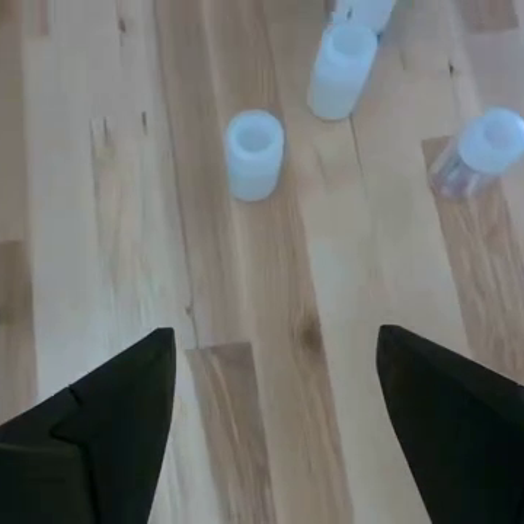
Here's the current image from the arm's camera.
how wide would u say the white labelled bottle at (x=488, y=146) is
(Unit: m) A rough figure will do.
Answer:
0.03 meters
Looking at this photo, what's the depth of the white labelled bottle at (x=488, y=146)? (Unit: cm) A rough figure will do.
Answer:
25 centimeters
